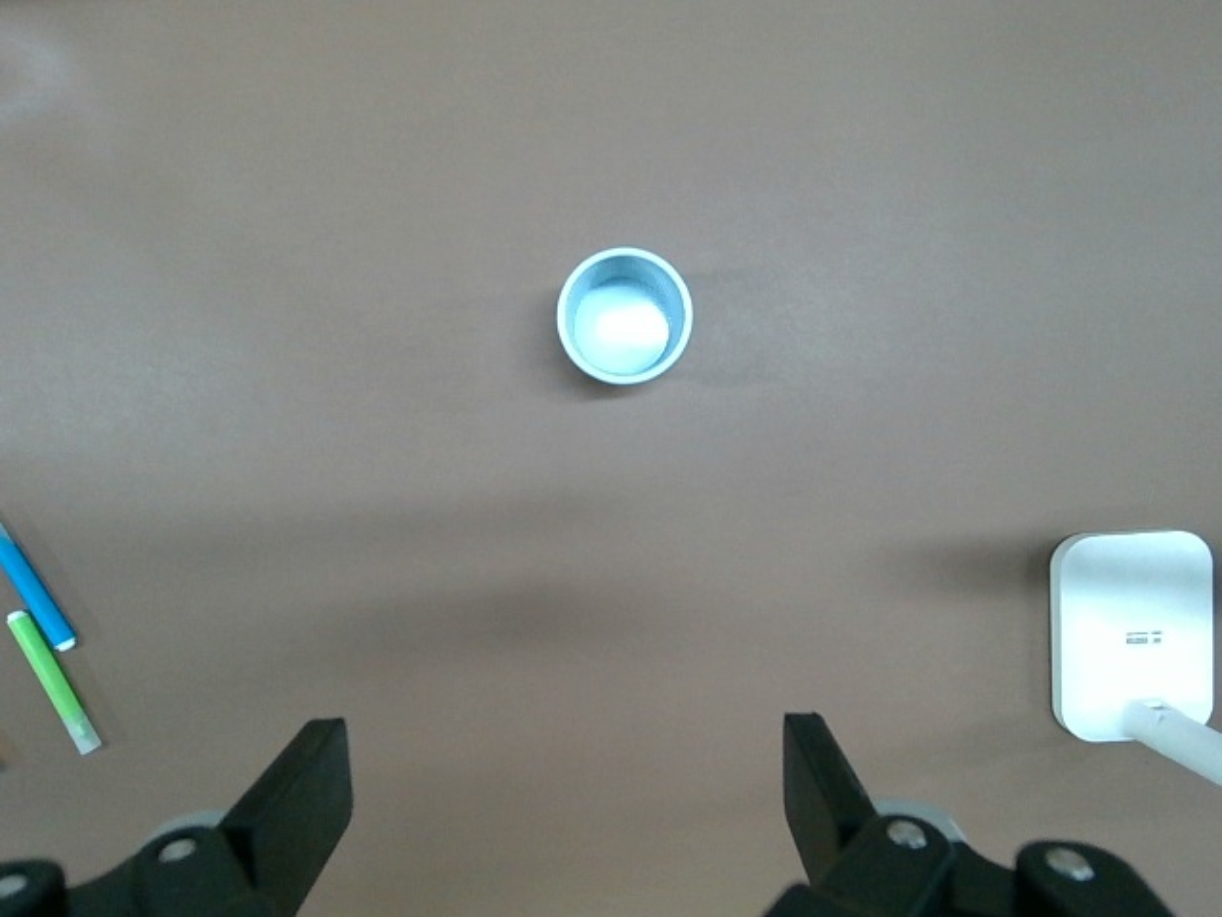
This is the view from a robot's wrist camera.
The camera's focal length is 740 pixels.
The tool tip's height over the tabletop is 430 mm.
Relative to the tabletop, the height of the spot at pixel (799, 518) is 0 mm.
